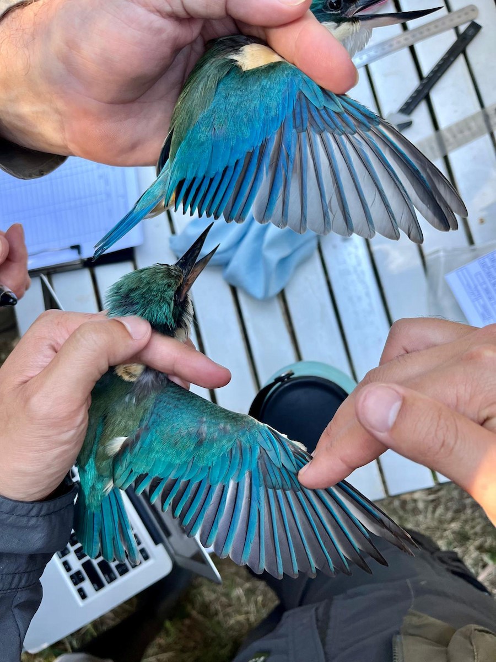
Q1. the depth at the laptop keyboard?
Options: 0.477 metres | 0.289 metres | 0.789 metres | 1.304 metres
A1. 0.789 metres

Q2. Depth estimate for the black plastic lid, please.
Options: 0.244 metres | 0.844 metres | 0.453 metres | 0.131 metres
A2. 0.844 metres

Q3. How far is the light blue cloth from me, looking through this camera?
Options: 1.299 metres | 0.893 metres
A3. 0.893 metres

